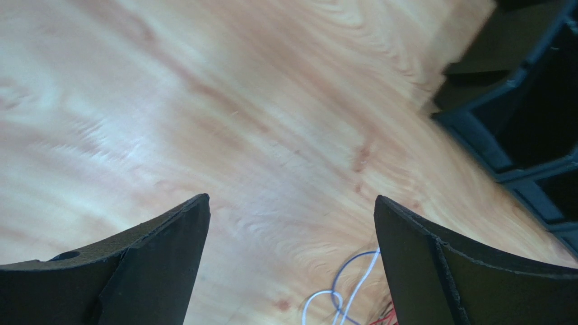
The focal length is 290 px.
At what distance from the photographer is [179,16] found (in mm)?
214

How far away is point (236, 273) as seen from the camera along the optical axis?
0.903 ft

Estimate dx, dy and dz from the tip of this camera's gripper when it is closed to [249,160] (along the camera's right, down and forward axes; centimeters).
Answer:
(-3.7, -2.3, 10.5)

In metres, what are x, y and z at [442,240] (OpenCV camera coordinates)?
(0.044, 0.022, 0.086)

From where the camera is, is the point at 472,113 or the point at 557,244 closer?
the point at 472,113

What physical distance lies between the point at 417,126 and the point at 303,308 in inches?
8.83

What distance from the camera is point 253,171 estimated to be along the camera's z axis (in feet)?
0.85

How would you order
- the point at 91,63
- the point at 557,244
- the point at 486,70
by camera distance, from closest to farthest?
1. the point at 91,63
2. the point at 486,70
3. the point at 557,244

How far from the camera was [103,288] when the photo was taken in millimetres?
65

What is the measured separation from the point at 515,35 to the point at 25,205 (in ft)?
1.34

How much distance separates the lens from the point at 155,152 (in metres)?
0.23

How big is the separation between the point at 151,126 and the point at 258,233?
0.13m

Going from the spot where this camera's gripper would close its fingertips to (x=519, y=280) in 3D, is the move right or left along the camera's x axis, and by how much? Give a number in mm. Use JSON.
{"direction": "right", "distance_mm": 42}

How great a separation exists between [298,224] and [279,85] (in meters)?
0.13

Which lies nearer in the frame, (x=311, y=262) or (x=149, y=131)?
(x=149, y=131)

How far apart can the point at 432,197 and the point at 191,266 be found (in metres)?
0.29

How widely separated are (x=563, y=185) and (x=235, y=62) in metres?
0.41

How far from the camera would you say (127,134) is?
8.70 inches

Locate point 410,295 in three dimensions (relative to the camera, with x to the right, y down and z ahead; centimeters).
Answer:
(4.1, 4.6, 10.2)

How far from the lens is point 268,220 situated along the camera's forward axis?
0.27 metres

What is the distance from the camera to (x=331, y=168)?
0.28 meters

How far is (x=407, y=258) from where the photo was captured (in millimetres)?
105

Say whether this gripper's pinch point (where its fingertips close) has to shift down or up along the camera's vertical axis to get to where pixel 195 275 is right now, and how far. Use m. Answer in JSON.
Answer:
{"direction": "down", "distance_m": 0.029}

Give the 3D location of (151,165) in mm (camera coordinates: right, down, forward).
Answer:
(-112, 0, 231)

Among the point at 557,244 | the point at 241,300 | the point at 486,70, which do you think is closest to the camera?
the point at 486,70

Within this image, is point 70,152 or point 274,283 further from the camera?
point 274,283

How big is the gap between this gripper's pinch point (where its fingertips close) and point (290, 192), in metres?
0.12
